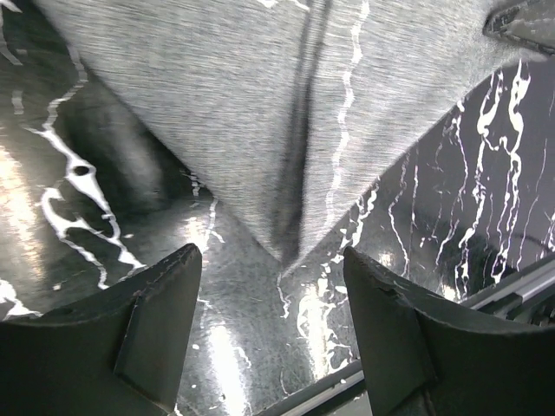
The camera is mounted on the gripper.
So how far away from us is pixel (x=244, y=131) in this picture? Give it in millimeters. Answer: 170 mm
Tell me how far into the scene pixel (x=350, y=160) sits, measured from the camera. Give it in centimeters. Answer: 20.1 cm
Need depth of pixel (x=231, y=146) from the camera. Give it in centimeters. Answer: 16.8 cm
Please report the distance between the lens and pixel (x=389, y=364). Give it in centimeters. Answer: 9.4 cm
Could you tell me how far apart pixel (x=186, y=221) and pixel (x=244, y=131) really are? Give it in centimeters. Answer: 5.6 cm
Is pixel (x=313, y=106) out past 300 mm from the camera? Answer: no
